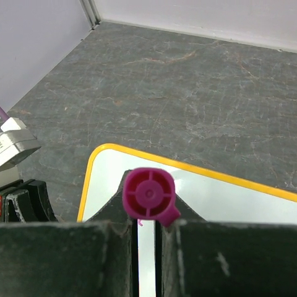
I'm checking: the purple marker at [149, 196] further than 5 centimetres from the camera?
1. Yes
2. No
1
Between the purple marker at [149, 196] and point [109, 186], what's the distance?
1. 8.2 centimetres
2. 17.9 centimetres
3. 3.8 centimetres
2
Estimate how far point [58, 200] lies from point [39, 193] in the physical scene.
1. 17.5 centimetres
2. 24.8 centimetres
1
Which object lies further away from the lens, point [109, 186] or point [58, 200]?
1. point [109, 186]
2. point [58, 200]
2
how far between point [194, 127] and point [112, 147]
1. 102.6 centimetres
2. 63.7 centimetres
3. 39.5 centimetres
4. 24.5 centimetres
4
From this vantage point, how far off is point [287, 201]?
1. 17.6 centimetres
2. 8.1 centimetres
1
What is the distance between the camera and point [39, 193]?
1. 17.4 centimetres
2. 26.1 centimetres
2
